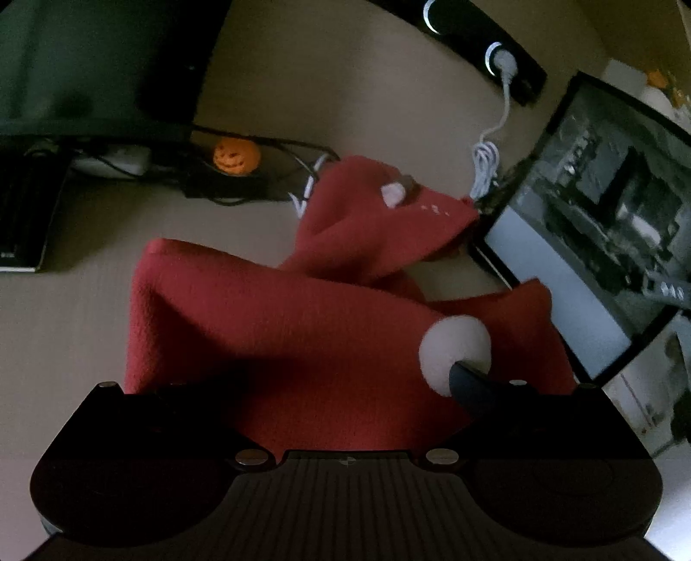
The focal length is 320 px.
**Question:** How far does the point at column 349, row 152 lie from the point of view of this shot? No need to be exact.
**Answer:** Approximately 18in.

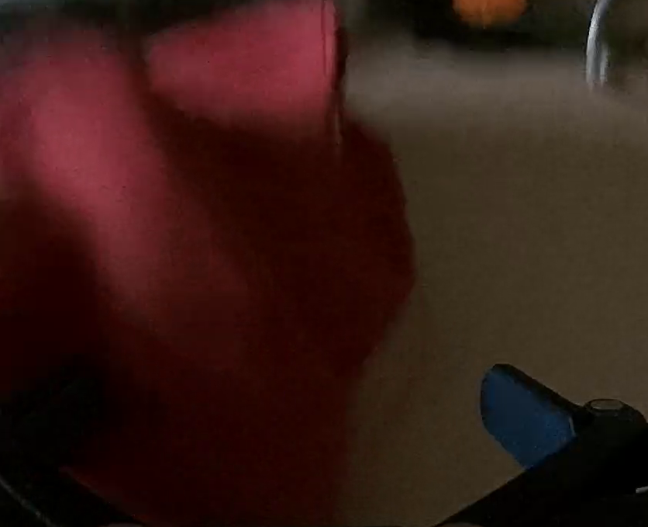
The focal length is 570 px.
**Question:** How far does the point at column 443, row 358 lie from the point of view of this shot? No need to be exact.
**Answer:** Approximately 10in.

